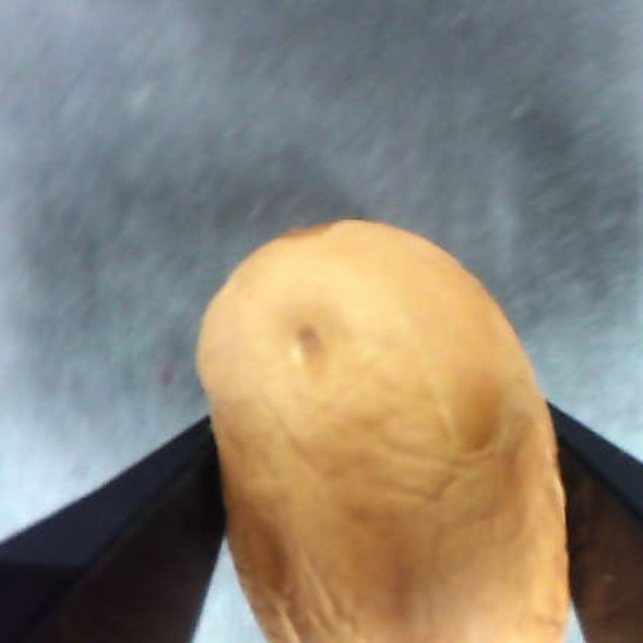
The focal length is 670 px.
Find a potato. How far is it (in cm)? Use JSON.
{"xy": [382, 427], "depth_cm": 8.8}
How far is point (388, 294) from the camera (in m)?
0.094
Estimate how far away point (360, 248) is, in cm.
10.0
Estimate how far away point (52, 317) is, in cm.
13.4
